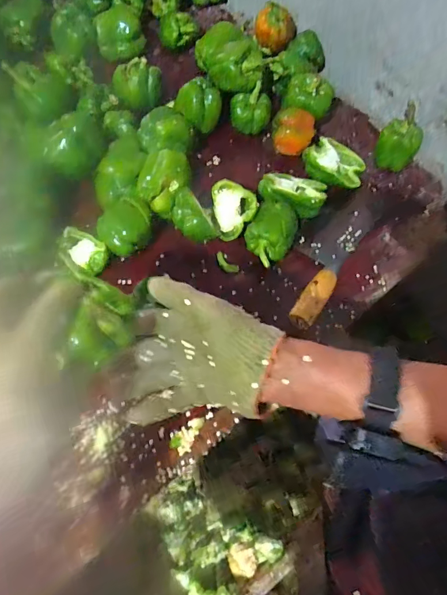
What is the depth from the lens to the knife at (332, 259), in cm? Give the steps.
Opposite edges: (368, 188), (291, 320)
Real size across the view ≈ 20.7 cm
Apparent size = √((368 - 291)² + (320 - 188)²) = 153 px
Focal length ≈ 410 px
Depth = focal length · real size / apparent size = 410 · 20.7 / 153 = 55.5 cm
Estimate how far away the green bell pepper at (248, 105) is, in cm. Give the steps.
Opposite edges: (259, 79), (259, 134)
Real size across the view ≈ 8.4 cm
Apparent size = 134 - 79 = 55 px
Depth = focal length · real size / apparent size = 410 · 8.4 / 55 = 62.6 cm
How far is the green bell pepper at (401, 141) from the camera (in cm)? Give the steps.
Opposite edges: (412, 101), (381, 169)
Real size across the view ≈ 11.2 cm
Apparent size = √((412 - 381)² + (169 - 101)²) = 75 px
Depth = focal length · real size / apparent size = 410 · 11.2 / 75 = 61.2 cm
